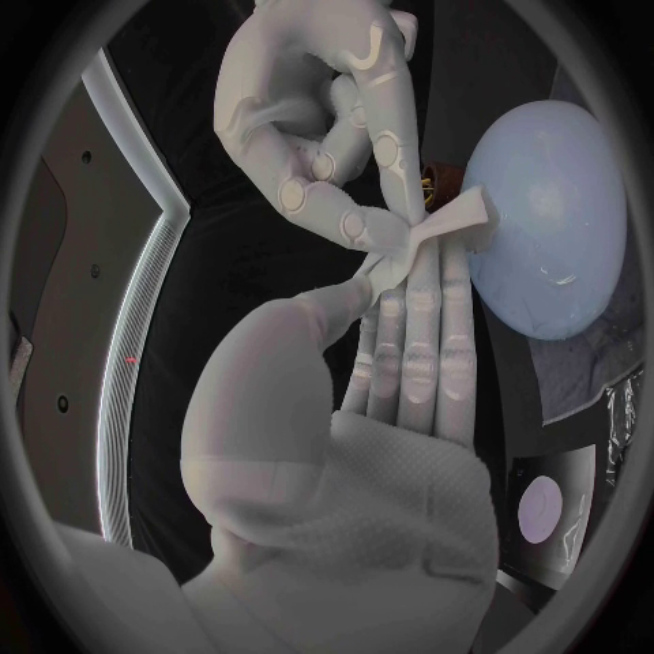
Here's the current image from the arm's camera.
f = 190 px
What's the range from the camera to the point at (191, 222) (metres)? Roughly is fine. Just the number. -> 1.06
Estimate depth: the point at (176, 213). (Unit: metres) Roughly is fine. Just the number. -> 0.94
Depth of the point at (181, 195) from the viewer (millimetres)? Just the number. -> 954
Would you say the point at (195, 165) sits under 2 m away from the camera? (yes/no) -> yes
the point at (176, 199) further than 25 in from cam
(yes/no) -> yes
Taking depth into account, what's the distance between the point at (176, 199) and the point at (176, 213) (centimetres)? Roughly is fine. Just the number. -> 9
